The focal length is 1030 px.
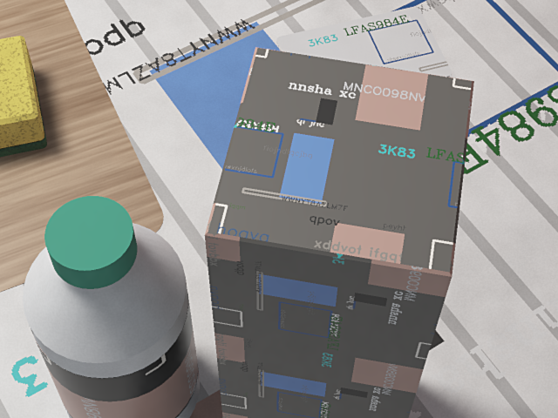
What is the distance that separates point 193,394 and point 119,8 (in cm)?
24.6

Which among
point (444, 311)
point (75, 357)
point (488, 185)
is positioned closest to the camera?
point (75, 357)

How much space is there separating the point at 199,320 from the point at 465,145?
0.229 m

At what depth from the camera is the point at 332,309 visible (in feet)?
0.948

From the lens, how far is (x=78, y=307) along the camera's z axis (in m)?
0.363

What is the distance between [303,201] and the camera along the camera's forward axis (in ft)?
0.896

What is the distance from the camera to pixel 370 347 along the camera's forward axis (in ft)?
1.000

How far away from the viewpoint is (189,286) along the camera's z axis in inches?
19.42

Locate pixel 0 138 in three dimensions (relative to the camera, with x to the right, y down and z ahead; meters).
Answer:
(-0.139, -0.035, 0.520)

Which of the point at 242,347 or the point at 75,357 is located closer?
the point at 242,347

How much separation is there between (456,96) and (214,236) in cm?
8.2

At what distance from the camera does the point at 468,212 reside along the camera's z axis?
1.698 feet

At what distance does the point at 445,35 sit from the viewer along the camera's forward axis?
58.2 cm

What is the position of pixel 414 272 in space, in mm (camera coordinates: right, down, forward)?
(35, 16, 263)

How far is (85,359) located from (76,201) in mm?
57

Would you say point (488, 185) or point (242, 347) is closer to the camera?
point (242, 347)

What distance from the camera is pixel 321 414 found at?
35.6 centimetres

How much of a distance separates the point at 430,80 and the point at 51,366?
7.43 inches

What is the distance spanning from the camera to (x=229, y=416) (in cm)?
37.3

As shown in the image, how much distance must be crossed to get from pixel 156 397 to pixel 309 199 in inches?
6.63

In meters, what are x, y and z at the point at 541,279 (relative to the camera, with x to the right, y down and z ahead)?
(0.127, 0.034, 0.497)

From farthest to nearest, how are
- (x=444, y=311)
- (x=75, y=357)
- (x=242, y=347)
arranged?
1. (x=444, y=311)
2. (x=75, y=357)
3. (x=242, y=347)
